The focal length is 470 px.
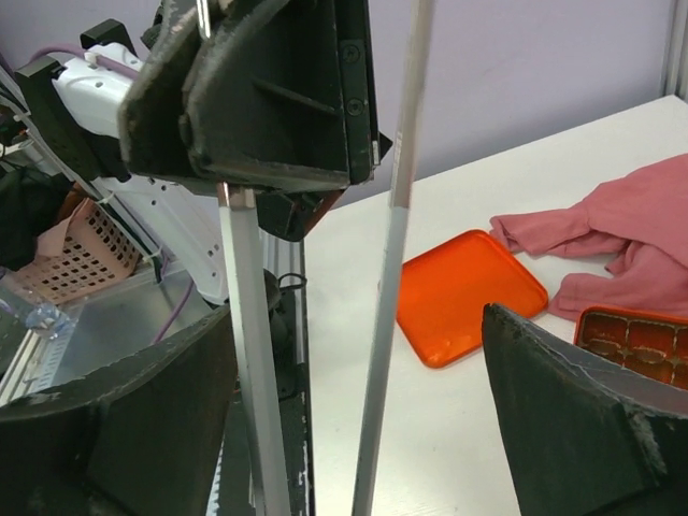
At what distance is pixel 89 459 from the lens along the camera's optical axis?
70 millimetres

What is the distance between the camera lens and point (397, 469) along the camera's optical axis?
0.507 m

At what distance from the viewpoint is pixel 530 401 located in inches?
4.18

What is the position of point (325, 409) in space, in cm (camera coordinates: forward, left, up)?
(59.3, 2.3, -19.3)

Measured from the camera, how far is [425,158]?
871 millimetres

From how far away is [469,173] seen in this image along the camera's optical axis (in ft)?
2.697

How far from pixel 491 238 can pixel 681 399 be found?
0.637 meters

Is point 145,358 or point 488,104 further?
point 488,104

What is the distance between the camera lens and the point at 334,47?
0.155 metres

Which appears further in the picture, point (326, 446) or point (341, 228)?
point (341, 228)

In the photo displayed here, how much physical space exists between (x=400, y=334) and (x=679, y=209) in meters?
0.383

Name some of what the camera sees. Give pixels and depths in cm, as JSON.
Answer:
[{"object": "crumpled pink cloth", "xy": [676, 231], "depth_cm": 52.8}, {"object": "flat orange lid", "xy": [466, 295], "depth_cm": 63.3}]

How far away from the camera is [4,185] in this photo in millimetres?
865

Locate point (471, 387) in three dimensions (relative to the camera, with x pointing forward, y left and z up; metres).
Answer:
(0.543, -0.152, -0.154)

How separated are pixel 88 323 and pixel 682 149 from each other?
1.068 meters

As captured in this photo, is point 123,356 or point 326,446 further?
point 123,356

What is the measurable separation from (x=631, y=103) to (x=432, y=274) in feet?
1.738

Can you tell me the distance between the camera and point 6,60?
69.8 centimetres
